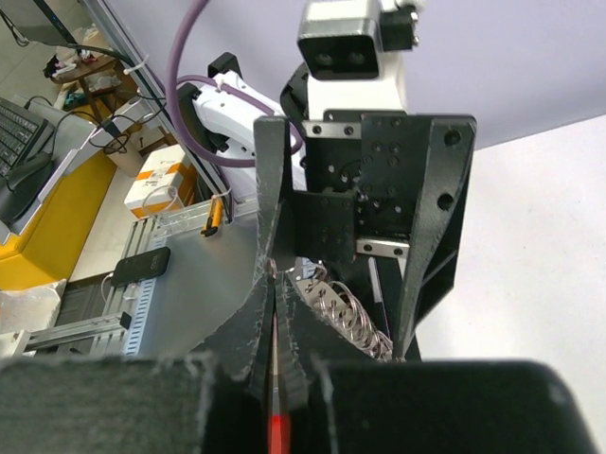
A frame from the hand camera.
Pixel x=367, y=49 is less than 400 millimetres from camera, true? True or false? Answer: true
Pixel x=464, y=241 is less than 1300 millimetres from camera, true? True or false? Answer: true
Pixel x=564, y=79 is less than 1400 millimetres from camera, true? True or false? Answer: true
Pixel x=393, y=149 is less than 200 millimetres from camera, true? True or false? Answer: false
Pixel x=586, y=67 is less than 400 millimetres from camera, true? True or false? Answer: false
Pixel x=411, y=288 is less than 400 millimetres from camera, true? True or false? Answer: true
